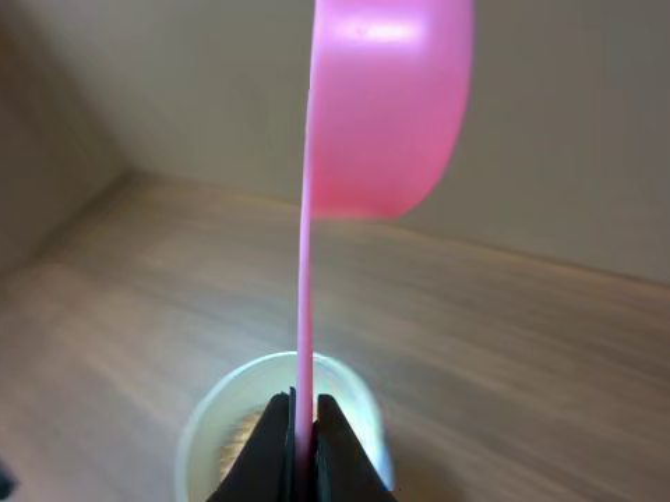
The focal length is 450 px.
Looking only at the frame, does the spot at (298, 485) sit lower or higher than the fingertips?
Lower
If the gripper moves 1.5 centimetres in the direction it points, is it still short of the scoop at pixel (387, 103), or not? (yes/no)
Yes
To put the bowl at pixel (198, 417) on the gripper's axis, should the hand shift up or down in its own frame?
Down
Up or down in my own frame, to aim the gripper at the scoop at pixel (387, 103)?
Up
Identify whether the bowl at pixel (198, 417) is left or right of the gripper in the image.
Left
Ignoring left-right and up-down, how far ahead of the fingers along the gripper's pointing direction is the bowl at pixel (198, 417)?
0.230 metres
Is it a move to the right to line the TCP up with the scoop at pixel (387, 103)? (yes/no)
Yes
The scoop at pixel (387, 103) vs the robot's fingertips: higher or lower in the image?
Higher
